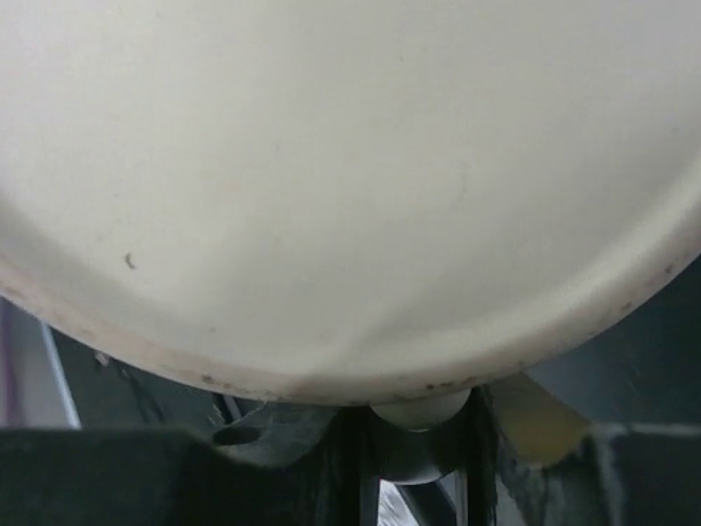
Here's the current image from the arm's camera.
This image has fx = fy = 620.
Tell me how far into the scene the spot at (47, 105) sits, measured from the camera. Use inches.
2.7 inches
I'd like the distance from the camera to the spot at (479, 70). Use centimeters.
5.9 centimeters
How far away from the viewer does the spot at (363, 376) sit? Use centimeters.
7.2 centimeters
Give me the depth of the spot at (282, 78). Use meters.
0.063 meters
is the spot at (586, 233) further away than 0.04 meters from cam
Yes
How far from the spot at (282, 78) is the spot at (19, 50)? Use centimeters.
2.9 centimeters
